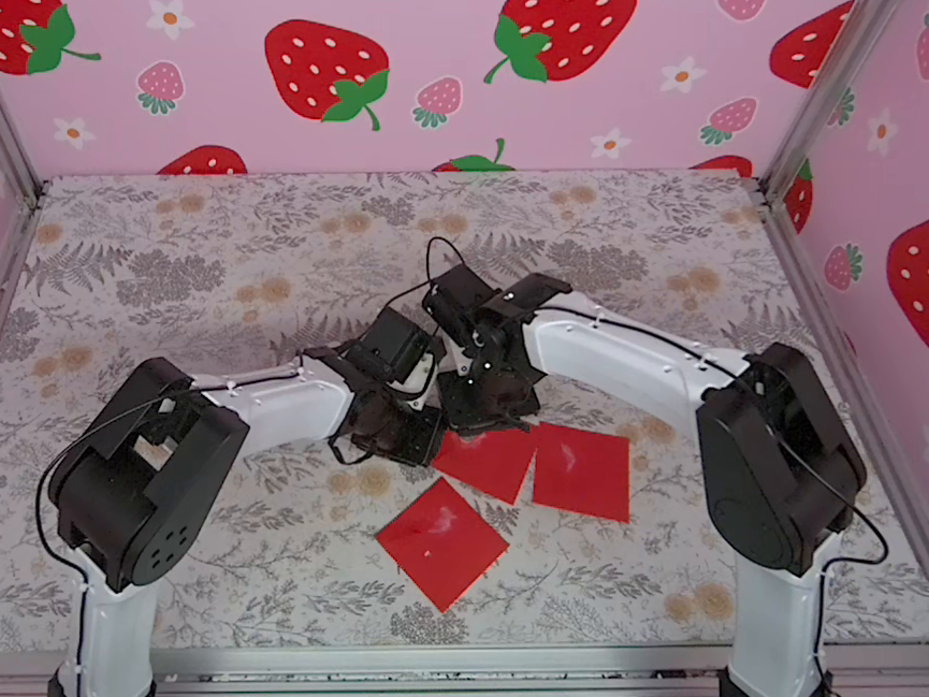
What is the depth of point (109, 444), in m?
0.532
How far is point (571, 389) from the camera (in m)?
1.012
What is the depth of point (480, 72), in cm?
112.6
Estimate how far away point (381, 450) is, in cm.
85.4
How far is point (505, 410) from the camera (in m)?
0.822
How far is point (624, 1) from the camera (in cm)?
103.8
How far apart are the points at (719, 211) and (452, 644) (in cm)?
77.3
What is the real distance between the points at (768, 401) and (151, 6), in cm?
86.2
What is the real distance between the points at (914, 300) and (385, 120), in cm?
73.0
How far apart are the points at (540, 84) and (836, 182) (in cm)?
47.0
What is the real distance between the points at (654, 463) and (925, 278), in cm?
39.5
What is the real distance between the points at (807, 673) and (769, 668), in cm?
3.2
